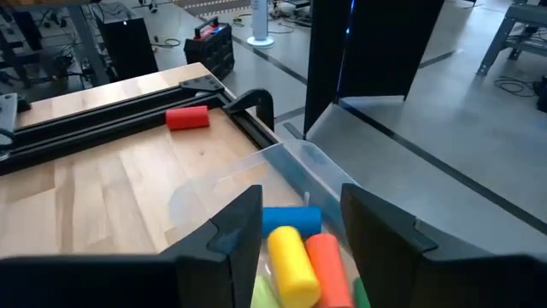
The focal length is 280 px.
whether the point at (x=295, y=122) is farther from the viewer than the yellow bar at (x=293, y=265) yes
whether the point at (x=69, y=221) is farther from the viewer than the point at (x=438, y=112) no
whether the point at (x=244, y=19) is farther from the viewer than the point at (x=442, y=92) yes
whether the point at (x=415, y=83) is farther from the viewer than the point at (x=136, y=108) yes
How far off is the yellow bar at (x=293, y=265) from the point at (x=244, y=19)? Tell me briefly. About 3.94 m.
